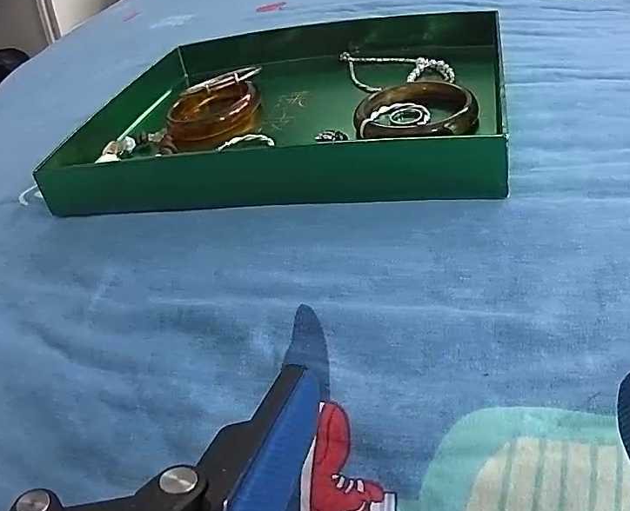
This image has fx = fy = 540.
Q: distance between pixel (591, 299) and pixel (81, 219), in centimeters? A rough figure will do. 30 centimeters
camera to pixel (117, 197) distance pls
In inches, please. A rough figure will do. 12 inches
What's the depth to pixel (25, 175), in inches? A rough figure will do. 16 inches
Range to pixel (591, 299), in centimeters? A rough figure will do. 18 centimeters
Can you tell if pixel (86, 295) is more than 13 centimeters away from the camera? yes
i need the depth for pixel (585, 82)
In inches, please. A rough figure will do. 13 inches
